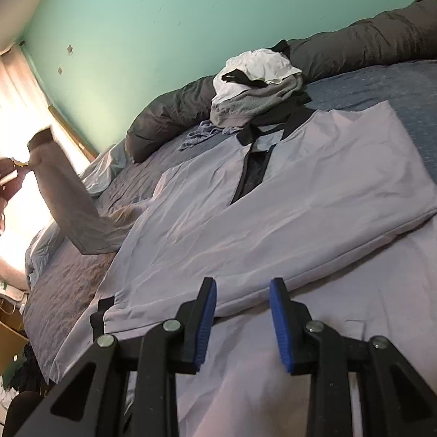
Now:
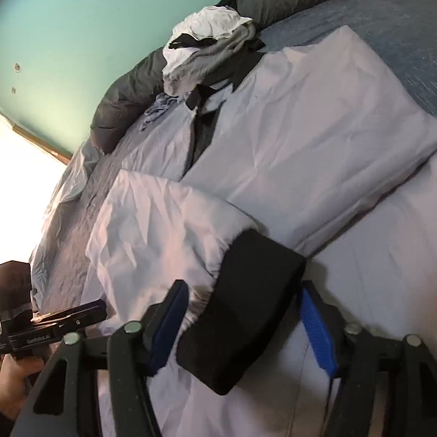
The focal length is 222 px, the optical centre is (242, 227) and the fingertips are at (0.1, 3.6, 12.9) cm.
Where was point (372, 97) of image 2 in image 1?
[401, 168]
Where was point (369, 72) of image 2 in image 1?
[400, 148]
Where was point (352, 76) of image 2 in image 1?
[388, 148]
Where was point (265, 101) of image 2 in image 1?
[317, 156]
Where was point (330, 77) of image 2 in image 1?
[371, 147]
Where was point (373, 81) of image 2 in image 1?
[403, 156]
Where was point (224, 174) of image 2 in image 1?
[278, 207]
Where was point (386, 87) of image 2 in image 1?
[411, 162]
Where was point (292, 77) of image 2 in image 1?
[341, 140]
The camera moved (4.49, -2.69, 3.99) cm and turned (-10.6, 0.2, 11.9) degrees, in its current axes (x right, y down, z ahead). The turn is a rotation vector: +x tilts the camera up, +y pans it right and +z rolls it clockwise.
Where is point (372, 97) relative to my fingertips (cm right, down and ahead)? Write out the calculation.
Same point in image 1: (401, 168)
Lens distortion: too large to triangulate
Depth by eye ≈ 11.8 cm
Right of the camera ≈ 9.3 cm
Down from the camera ≈ -9.3 cm
From the fingertips = (right, down, depth) - fingertips = (9.3, -9.3, 11.8) - (0.1, 3.6, 12.9) = (9.2, -12.9, -1.1) cm
Between the fingers? no
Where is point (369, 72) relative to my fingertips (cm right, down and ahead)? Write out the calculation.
Same point in image 1: (400, 148)
Lens distortion: too large to triangulate
Depth by eye ≈ 12.8 cm
Right of the camera ≈ 10.5 cm
Down from the camera ≈ -12.8 cm
From the fingertips = (right, down, depth) - fingertips = (10.5, -12.8, 12.8) - (0.1, 3.6, 12.9) = (10.4, -16.4, -0.1) cm
Between the fingers? no
